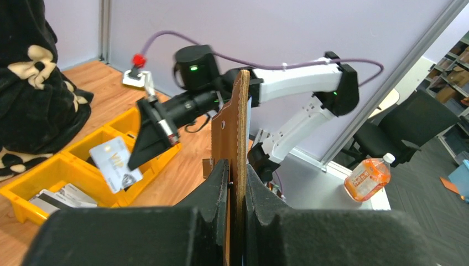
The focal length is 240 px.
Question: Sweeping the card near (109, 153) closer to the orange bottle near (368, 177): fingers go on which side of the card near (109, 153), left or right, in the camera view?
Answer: Left

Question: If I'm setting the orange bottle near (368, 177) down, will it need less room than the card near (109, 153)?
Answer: No

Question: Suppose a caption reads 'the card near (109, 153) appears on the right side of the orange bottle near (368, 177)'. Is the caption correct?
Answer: No

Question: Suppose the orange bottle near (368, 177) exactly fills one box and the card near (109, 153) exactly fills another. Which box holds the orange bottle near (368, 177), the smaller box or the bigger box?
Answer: The bigger box

